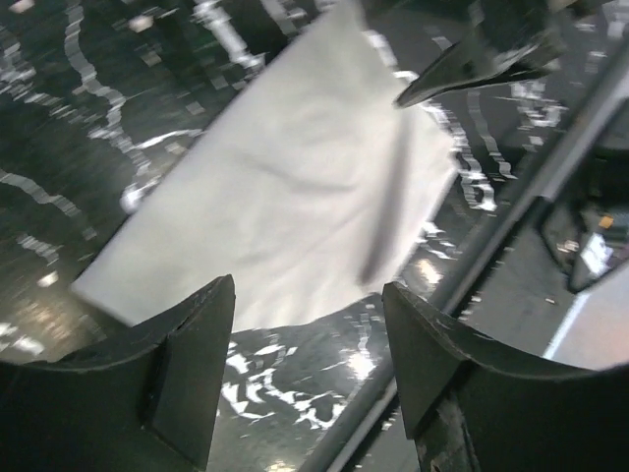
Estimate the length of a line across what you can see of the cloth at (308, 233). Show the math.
Real size ≈ 15.3 cm
Edges: (203, 137), (373, 292)
Size in pixels = sqrt((373 - 203)^2 + (292 - 137)^2) = 230 px
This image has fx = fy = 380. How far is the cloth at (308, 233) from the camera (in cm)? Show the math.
Distance = focal length * real size / size in pixels = 380 * 15.3 / 230 = 25.3 cm
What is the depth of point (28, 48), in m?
0.17
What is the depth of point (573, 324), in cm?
39.1
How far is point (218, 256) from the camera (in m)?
0.22
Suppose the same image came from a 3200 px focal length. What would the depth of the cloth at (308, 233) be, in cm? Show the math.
Distance = focal length * real size / size in pixels = 3200 * 15.3 / 230 = 212.9 cm
